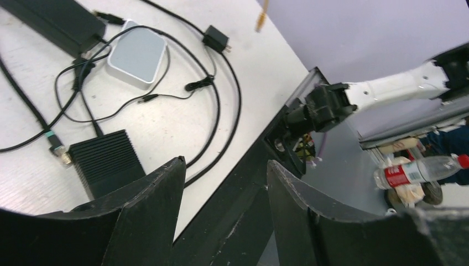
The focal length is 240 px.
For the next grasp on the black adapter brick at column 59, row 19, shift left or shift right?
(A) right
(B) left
B
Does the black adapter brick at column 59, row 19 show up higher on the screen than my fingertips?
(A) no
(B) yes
B
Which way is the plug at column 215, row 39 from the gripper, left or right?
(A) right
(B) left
B
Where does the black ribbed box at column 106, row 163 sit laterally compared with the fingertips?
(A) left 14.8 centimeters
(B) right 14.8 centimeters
A
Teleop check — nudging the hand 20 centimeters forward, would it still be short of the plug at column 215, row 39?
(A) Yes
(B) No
A
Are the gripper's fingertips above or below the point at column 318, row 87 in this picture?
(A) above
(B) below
B
